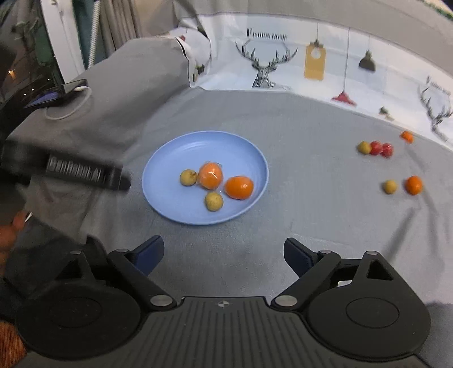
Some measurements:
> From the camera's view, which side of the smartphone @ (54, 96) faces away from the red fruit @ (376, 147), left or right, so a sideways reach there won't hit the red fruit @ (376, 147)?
left
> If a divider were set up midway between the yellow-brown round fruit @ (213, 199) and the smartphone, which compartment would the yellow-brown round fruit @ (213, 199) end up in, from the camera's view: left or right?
right
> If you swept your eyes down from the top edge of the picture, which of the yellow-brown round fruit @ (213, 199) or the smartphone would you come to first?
the smartphone
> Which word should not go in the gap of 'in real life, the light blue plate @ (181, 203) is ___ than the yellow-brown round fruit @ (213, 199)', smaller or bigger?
smaller
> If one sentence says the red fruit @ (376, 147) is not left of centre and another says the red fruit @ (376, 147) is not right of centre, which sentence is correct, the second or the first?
the first
